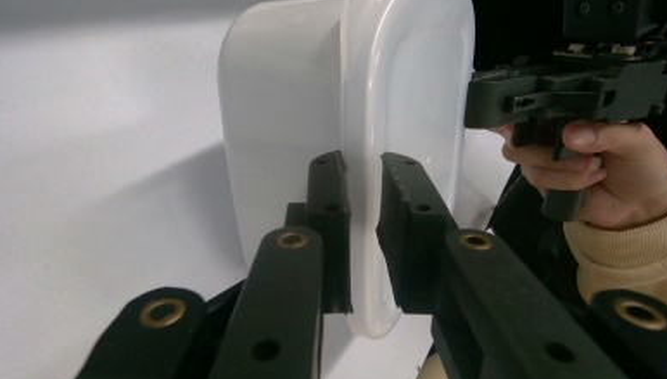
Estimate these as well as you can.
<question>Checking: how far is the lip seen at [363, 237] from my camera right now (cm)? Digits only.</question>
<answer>12.4</answer>
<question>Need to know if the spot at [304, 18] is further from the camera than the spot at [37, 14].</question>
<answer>no</answer>
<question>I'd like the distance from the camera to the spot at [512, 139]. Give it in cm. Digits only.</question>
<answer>24.1</answer>
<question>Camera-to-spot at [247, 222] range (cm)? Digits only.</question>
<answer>16.3</answer>
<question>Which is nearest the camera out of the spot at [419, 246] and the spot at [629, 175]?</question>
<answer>spot at [419, 246]</answer>
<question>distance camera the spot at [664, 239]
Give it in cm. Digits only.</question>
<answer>24.7</answer>
